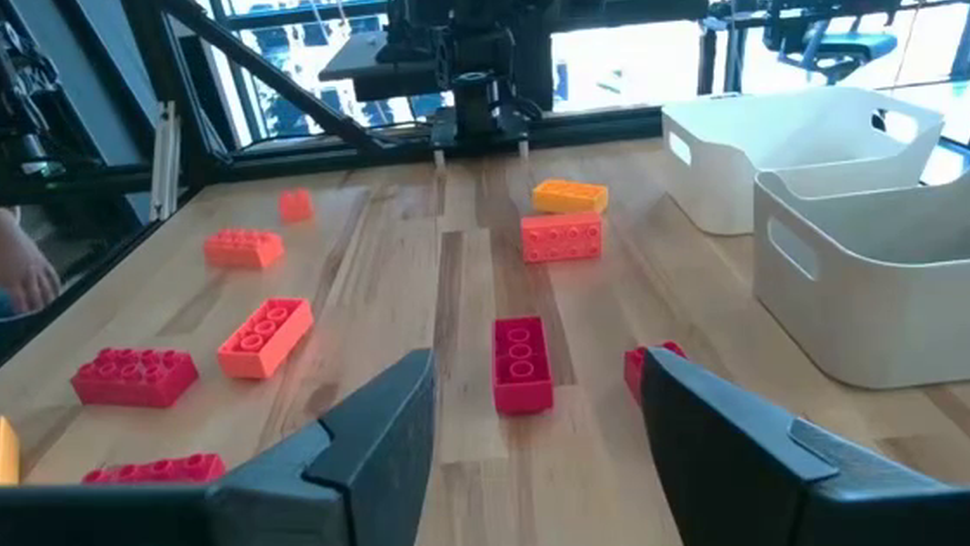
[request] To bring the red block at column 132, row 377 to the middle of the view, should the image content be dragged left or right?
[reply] Right
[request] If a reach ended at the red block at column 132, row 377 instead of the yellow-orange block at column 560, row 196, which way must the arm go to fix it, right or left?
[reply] Right
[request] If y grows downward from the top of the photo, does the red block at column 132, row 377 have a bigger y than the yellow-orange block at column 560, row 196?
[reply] Yes
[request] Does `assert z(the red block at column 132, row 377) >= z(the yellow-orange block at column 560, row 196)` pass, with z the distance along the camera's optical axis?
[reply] No
